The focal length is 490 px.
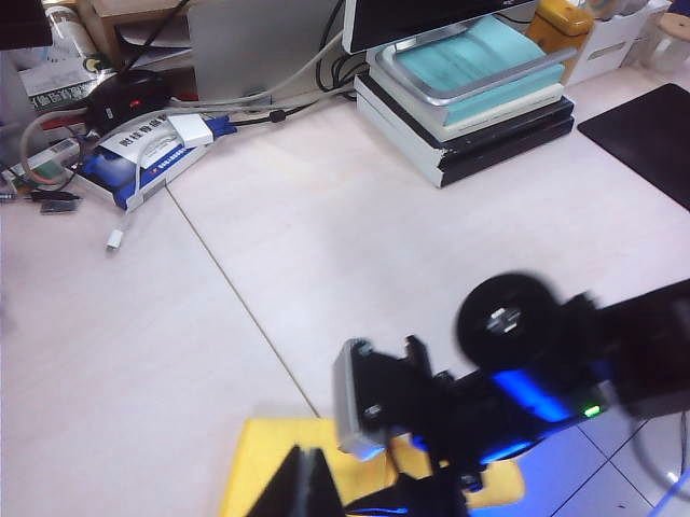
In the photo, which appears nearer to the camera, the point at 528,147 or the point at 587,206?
the point at 587,206

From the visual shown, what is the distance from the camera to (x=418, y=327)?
0.546 m

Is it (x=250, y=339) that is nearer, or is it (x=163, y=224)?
(x=250, y=339)

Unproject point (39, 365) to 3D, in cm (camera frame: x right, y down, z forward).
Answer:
(-29.8, 10.1, 46.6)

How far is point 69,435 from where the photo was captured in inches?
16.97

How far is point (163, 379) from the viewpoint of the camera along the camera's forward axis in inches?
18.60

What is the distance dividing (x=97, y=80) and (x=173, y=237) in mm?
247

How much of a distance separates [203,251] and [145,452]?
0.229m

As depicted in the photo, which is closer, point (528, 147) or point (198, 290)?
point (198, 290)

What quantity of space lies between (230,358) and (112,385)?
10.8cm

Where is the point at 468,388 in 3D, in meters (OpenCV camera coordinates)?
(0.077, 0.087, 0.330)

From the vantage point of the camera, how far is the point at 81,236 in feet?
1.851

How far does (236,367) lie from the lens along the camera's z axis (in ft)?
1.607

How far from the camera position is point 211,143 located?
66.4 centimetres

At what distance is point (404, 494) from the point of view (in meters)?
0.312

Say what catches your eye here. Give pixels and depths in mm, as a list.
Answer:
- rag (259, 464): 414 mm
- bench (323, 215): 632 mm

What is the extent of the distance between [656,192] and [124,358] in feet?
2.506

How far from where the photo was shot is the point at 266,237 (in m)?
0.598
